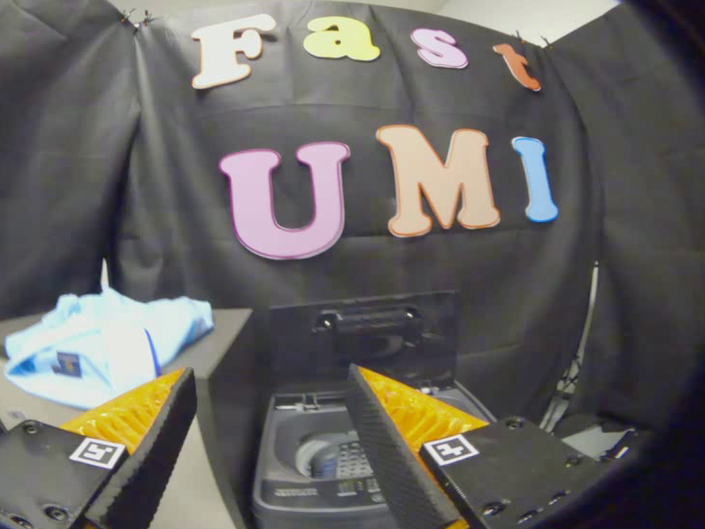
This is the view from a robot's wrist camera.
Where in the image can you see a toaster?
No toaster in this image
